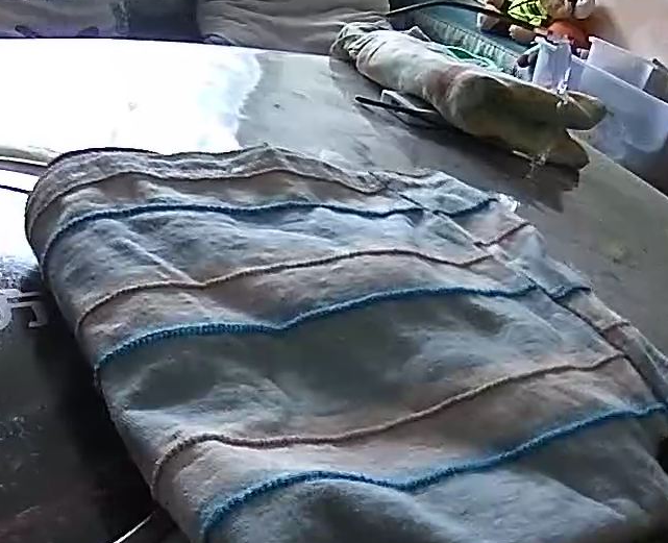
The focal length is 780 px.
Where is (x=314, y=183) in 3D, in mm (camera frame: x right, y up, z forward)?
(-8, 35, 312)

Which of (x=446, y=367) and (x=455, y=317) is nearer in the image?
(x=446, y=367)

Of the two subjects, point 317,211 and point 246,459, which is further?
point 317,211

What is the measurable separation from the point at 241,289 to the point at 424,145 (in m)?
0.322

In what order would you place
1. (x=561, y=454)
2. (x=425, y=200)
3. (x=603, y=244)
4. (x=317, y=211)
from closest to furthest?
1. (x=561, y=454)
2. (x=317, y=211)
3. (x=425, y=200)
4. (x=603, y=244)

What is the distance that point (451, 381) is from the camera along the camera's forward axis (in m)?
0.221

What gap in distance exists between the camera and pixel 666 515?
217 millimetres

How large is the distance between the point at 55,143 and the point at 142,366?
215 mm

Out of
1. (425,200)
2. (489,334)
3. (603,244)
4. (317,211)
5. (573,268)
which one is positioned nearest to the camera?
(489,334)

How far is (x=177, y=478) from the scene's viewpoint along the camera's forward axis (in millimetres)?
173

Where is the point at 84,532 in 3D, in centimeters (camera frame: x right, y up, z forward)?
(-6.3, -6.5, 18.1)

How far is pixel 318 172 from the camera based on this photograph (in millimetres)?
318

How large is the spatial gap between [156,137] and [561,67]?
1672 mm

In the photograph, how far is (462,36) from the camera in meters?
2.246

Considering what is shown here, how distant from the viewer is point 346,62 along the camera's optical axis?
696mm

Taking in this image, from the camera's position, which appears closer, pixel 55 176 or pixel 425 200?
pixel 55 176

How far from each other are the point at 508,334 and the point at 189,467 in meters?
0.126

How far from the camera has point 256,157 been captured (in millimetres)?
311

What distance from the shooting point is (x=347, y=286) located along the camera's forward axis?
0.817ft

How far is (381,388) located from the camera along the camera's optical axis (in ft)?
0.706

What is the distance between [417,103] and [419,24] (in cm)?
192.7

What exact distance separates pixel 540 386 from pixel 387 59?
1.485 feet

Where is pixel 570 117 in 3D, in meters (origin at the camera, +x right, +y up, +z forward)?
(0.189, 0.128, 0.598)
